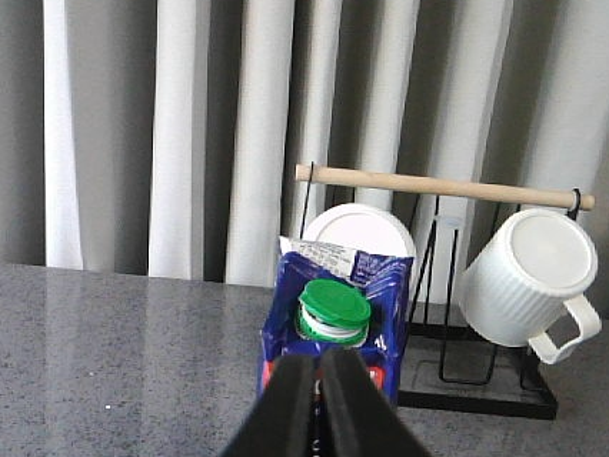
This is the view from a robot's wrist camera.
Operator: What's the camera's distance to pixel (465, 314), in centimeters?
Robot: Looks like 57.3 cm.
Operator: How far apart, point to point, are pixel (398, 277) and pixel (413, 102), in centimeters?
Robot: About 43.5 cm.
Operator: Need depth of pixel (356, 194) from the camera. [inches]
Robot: Looks like 28.0 in.
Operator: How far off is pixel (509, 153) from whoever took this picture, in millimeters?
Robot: The depth is 732 mm.
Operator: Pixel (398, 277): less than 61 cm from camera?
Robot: yes
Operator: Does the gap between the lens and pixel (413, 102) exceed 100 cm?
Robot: no
